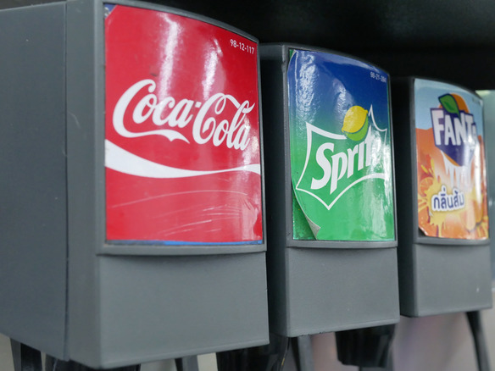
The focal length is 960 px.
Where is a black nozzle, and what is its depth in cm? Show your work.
Location: (365, 346)
Endpoints: (337, 350), (392, 341)
Span in the image = √((392 − 337)² + (350 − 341)²) = 56 px
Actual span ≈ 3.3 cm
Distance = focal length × actual span / span in the image = 960 × 3.3 / 56 = 56.6 cm
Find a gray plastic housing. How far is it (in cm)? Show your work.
Location: (314, 265)
Endpoints: (260, 49), (344, 329)
Span in the image = √((344 − 260)² + (329 − 49)²) = 292 px
Actual span ≈ 14.5 cm
Distance = focal length × actual span / span in the image = 960 × 14.5 / 292 = 47.7 cm
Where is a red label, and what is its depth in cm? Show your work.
Location: (180, 130)
Endpoints: (163, 12), (195, 242)
Span in the image = √((195 − 163)² + (242 − 12)²) = 232 px
Actual span ≈ 10.2 cm
Distance = focal length × actual span / span in the image = 960 × 10.2 / 232 = 42.2 cm
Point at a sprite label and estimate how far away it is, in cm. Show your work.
Location: (340, 148)
Endpoints: (328, 53), (350, 240)
Span in the image = √((350 − 328)² + (240 − 53)²) = 188 px
Actual span ≈ 9.5 cm
Distance = focal length × actual span / span in the image = 960 × 9.5 / 188 = 48.5 cm
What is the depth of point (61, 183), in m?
0.417
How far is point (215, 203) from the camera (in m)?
0.430
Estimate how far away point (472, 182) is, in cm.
57.1
